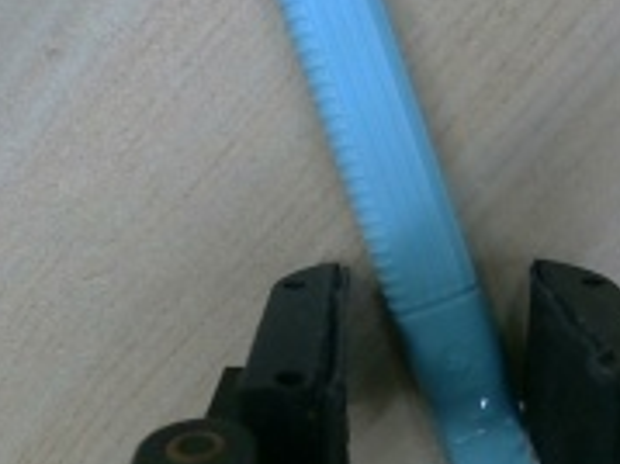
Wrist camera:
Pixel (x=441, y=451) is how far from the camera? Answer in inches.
4.1 in
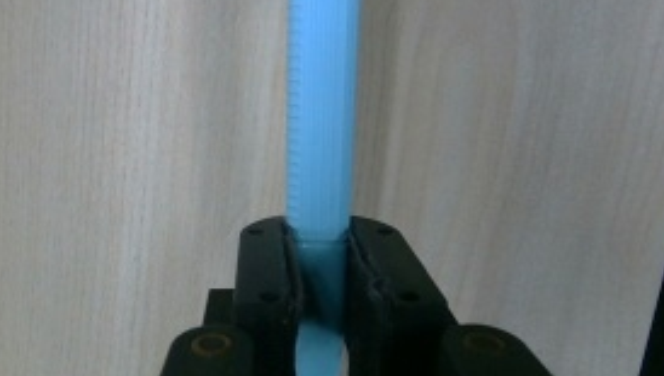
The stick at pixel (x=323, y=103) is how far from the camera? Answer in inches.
3.1 in
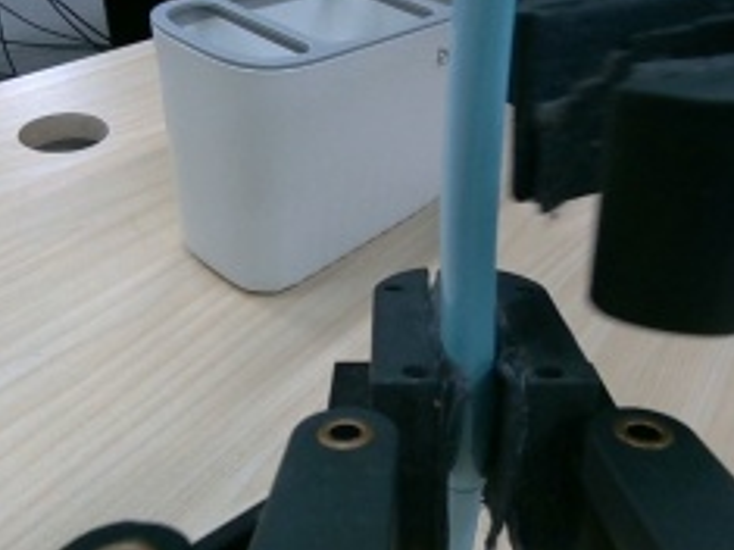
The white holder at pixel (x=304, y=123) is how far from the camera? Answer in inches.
10.1 in
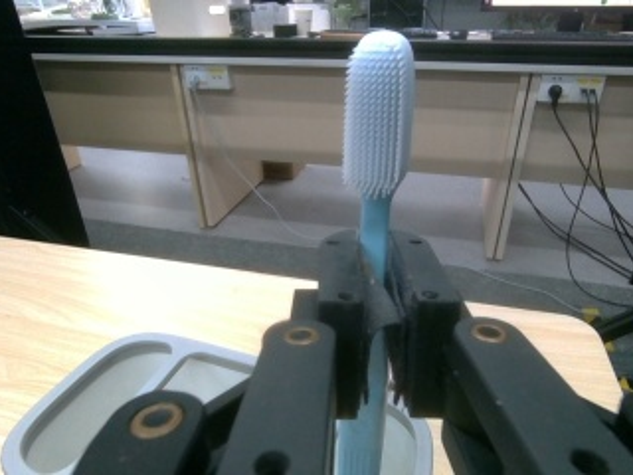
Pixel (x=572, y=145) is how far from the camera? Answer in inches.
49.6 in
